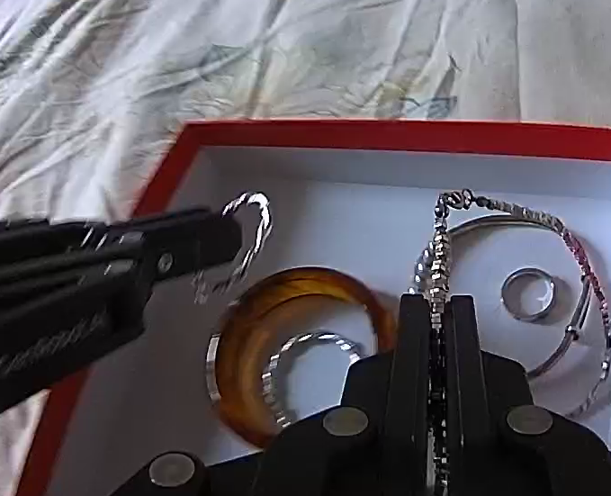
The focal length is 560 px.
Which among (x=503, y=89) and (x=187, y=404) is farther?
(x=503, y=89)

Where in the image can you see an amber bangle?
(313, 285)

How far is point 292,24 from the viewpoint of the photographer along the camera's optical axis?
36.9 cm

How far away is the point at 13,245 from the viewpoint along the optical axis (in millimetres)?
174

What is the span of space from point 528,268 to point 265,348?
0.352 ft

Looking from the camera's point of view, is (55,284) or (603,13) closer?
(55,284)

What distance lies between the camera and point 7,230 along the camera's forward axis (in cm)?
17.8

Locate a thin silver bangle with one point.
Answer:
(570, 348)

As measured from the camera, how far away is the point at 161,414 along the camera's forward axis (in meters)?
0.225

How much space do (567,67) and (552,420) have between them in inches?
8.49

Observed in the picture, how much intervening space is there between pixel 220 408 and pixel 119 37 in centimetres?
39.3

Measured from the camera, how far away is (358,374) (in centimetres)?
10.0

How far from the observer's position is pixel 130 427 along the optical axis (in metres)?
0.228

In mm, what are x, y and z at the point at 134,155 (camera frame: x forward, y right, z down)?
(329, -107, -53)

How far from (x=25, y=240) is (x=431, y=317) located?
141 mm

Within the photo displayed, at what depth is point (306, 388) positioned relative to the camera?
8.13 inches

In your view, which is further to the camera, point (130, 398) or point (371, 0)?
point (371, 0)

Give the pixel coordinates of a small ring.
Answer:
(533, 294)

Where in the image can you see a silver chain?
(440, 253)

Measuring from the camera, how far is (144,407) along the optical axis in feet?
0.757

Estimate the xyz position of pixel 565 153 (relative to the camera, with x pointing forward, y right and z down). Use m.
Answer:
(0.184, 0.094, -0.034)
